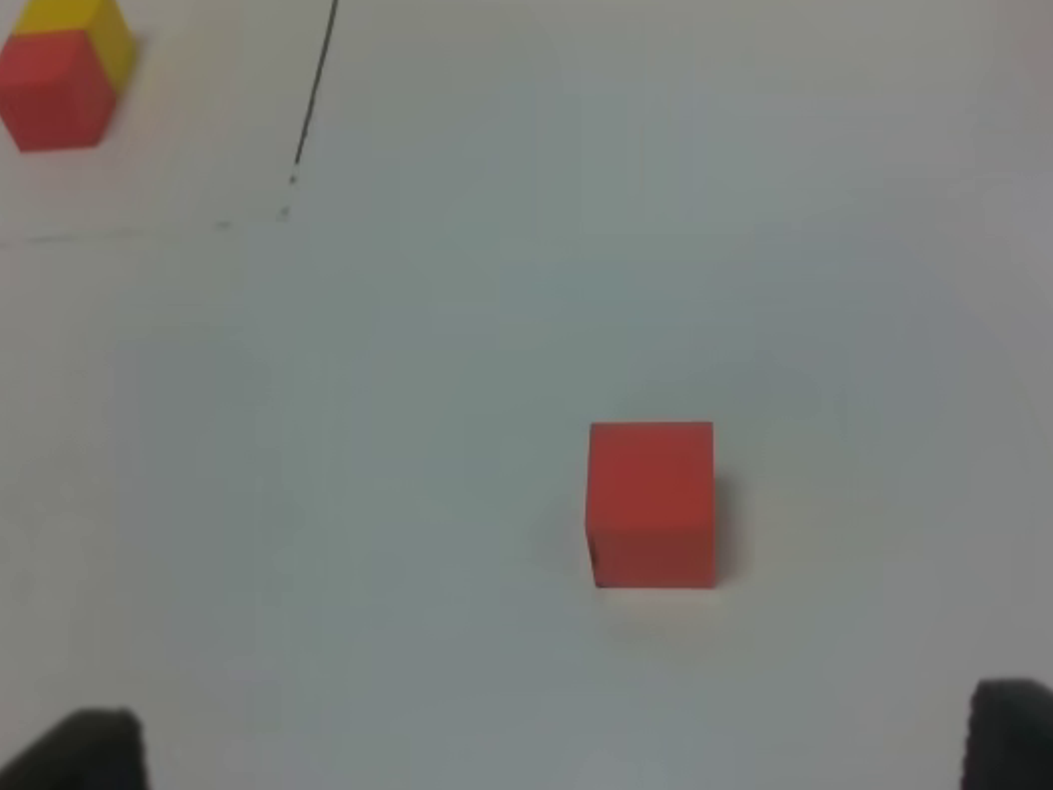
Which is further off, the red block at [654, 503] or the template at [56, 71]?
the template

